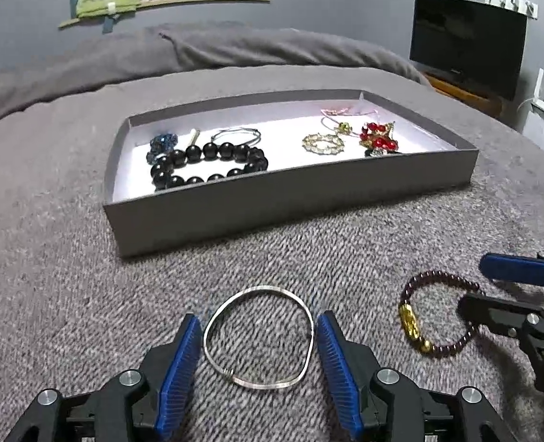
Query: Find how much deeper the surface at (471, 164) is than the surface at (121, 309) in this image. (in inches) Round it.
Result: 4 inches.
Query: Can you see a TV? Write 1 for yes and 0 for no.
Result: 1
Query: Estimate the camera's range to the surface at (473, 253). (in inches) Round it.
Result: 7 inches.
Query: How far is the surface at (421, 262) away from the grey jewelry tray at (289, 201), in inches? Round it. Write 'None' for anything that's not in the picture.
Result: 3 inches.
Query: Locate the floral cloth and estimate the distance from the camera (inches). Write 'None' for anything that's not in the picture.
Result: None
